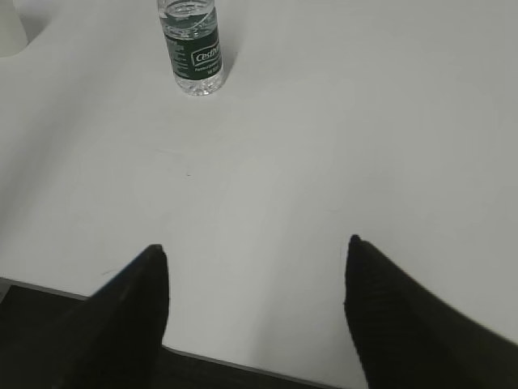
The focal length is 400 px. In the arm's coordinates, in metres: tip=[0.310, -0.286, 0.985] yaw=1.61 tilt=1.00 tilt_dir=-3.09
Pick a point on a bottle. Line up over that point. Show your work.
Bottle: at (193, 46)
Where the gripper would land: (259, 367)
Error right in the image: about -0.066 m
Error up in the image: about 0.309 m
Image right, in the arm's axes = (cos(yaw), sin(yaw)) = (cos(1.61), sin(1.61)) = (-0.039, 0.999)
Image up, in the arm's axes = (-sin(yaw), cos(yaw)) = (-0.999, -0.039)
Move = error right * image right + error up * image up = -0.066 * (-0.039, 0.999) + 0.309 * (-0.999, -0.039) = (-0.306, -0.078) m
Goal = tip + move = (0.310, -0.286) + (-0.306, -0.078) = (0.004, -0.364) m
Length of the move = sqrt((-0.306)^2 + (-0.078)^2) = 0.316 m
Lined up before moving (within 0.02 m)? 0.316 >= 0.02, so no
